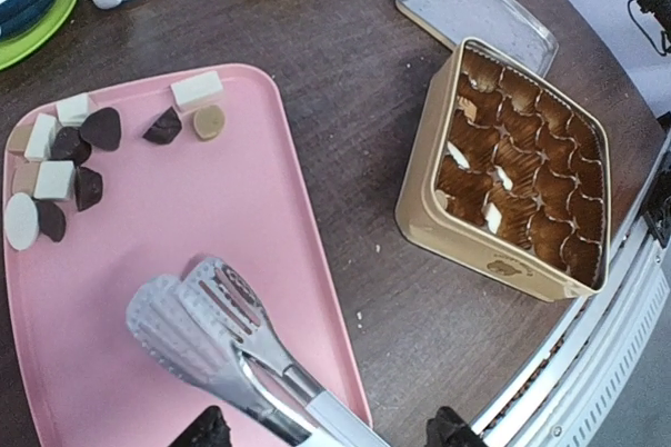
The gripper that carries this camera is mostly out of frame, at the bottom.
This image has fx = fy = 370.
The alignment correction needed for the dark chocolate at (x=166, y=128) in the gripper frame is 11.0 centimeters left and 5.6 centimeters up.
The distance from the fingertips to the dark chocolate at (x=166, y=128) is 21.5 centimeters.
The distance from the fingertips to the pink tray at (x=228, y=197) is 18.8 centimeters.
